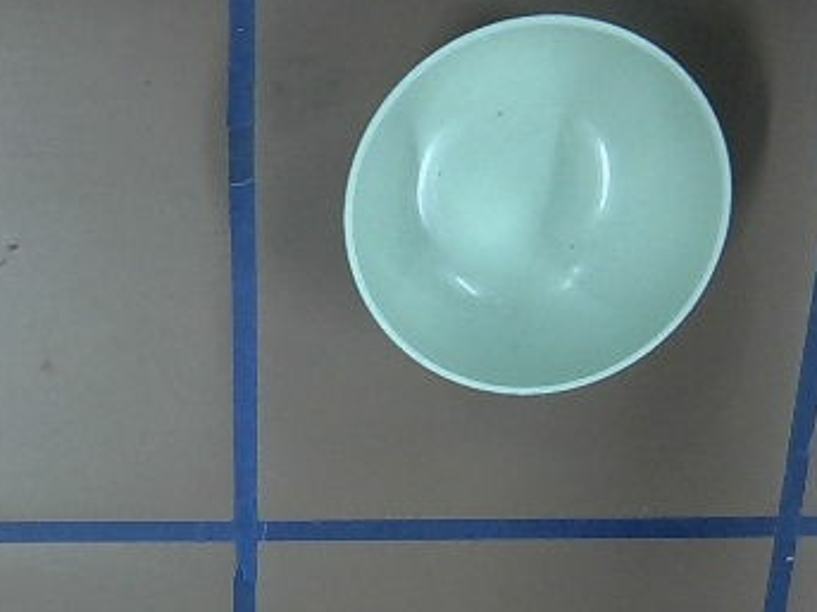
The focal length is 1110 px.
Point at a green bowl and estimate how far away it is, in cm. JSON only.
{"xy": [537, 208], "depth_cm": 43.7}
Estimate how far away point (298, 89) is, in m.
0.429
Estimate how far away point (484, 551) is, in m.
0.489
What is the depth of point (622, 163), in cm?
42.1
